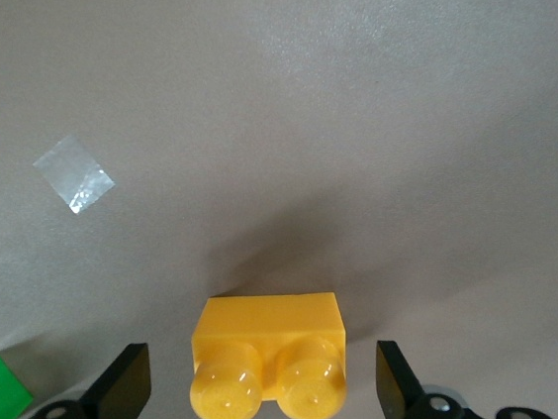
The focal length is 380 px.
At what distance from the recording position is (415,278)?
0.189m

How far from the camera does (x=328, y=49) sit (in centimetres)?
16.7

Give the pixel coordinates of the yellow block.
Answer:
[268,360]

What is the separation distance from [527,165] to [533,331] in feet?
0.285

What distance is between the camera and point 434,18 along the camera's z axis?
16.5 centimetres

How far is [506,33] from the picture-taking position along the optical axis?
166 millimetres

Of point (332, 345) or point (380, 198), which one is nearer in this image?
point (332, 345)

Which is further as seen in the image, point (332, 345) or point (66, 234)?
point (66, 234)

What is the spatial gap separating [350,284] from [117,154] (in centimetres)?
12.7

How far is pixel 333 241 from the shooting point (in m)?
0.185

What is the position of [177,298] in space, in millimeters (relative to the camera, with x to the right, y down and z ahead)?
(-50, 44, 190)

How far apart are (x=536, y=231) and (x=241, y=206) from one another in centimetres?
14.5

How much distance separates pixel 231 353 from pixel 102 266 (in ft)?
0.266

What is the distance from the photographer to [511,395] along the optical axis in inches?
7.97

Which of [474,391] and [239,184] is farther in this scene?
[474,391]

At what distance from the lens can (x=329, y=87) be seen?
0.170 m

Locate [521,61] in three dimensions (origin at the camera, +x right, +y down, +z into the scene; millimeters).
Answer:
(110, -67, 169)

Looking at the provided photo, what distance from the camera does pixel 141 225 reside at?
18.3 centimetres
